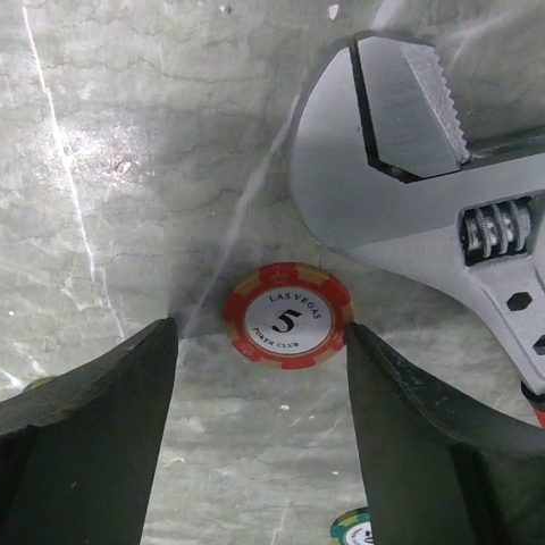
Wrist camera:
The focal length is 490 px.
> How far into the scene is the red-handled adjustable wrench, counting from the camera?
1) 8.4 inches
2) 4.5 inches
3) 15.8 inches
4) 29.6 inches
2
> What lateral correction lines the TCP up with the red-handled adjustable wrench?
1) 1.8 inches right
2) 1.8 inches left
1
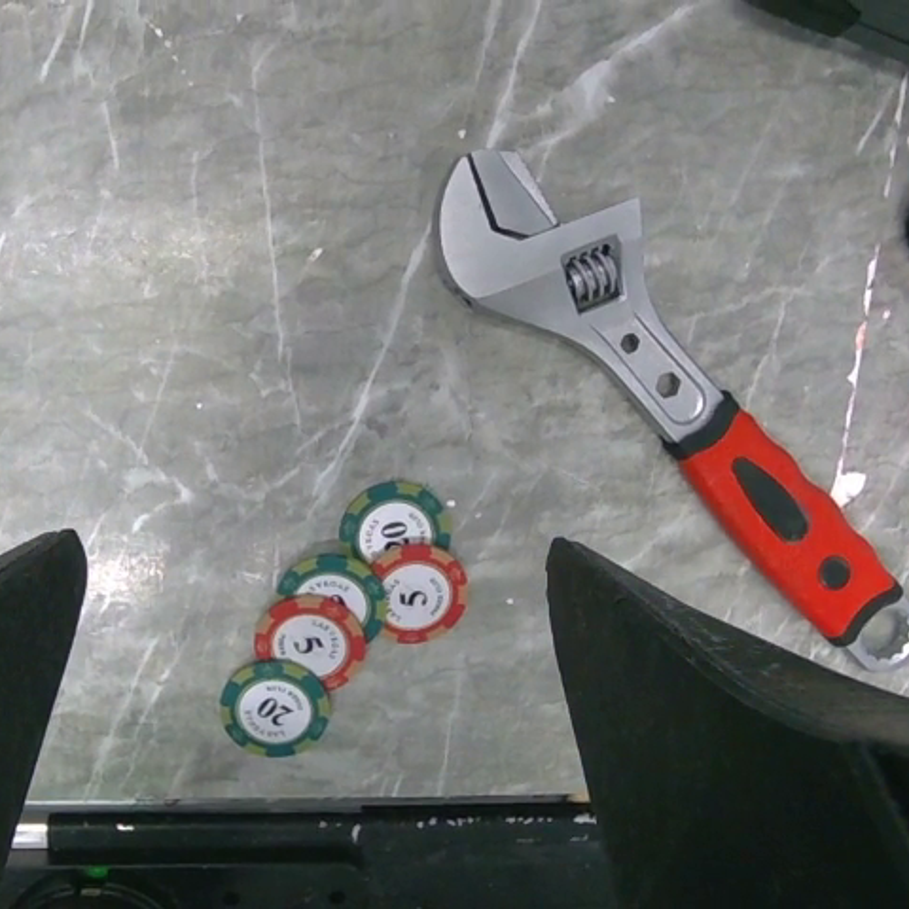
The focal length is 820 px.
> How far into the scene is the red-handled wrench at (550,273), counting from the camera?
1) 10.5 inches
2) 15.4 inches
1
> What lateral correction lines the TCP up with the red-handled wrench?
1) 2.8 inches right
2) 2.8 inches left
1
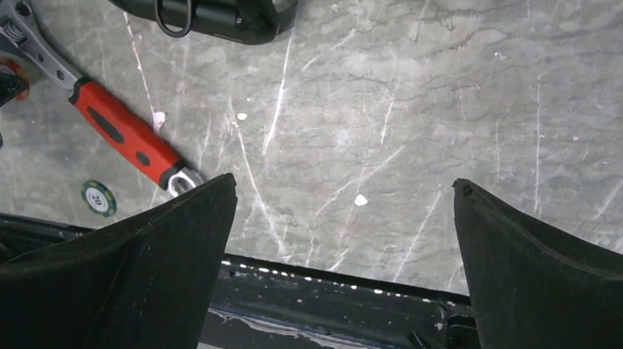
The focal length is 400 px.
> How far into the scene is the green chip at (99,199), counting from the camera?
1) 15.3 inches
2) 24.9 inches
1
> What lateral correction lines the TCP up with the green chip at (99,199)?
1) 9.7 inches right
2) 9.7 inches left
2
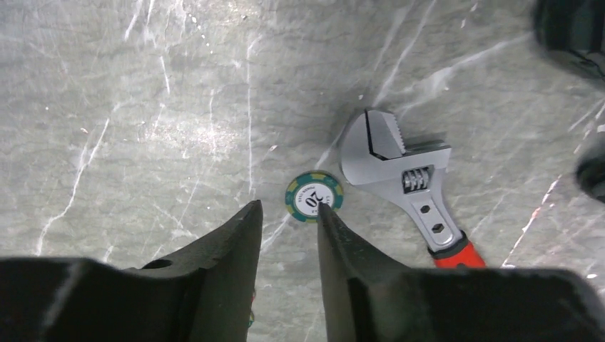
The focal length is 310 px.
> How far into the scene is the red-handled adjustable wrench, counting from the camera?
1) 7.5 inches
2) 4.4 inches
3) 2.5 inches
1
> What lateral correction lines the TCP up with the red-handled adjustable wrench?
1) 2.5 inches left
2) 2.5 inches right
2
